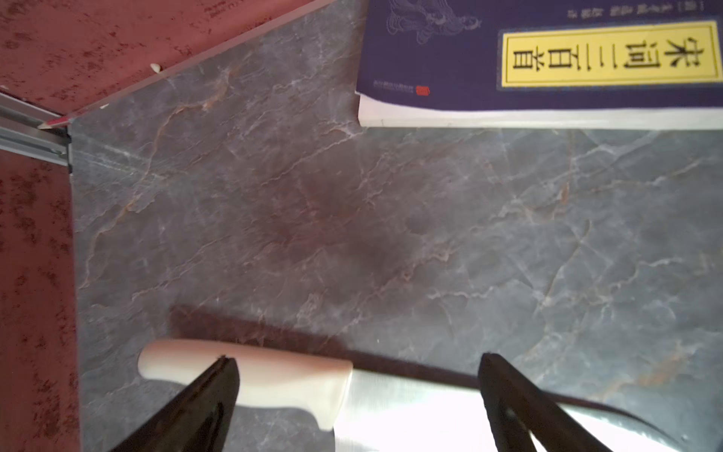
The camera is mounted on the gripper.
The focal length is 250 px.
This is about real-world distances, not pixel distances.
d(the point at (x=459, y=128), the point at (x=384, y=223)): 0.07 metres
d(the point at (x=633, y=168), the point at (x=258, y=266)): 0.22 metres
d(the point at (x=228, y=176), the point at (x=302, y=52)): 0.10 metres
distance camera to the point at (x=258, y=266): 0.17 metres
viewer distance to the point at (x=633, y=168): 0.13 metres
camera-nearest of the point at (x=384, y=223) and the point at (x=228, y=176): the point at (x=384, y=223)
the point at (x=222, y=219) camera depth: 0.18 metres
the point at (x=459, y=128) camera distance: 0.15 metres
